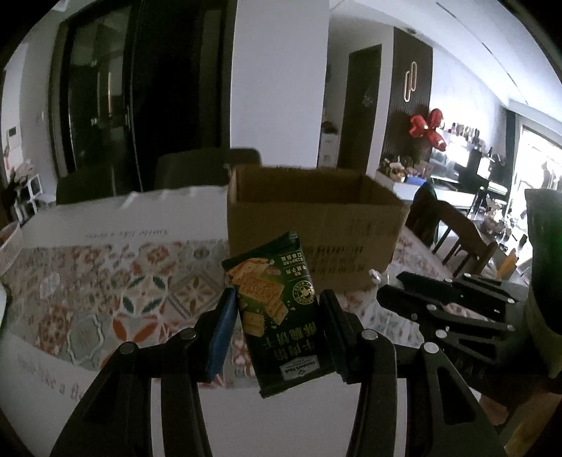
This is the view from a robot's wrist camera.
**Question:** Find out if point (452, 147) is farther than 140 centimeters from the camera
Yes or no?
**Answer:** yes

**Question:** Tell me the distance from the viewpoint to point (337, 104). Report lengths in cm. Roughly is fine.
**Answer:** 309 centimeters

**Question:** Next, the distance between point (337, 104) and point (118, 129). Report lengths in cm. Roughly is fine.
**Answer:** 330 centimeters

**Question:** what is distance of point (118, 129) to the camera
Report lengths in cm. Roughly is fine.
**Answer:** 110 centimeters

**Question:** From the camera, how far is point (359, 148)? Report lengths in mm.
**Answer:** 2724 millimeters

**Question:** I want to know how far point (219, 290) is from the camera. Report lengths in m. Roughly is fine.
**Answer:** 0.31 meters

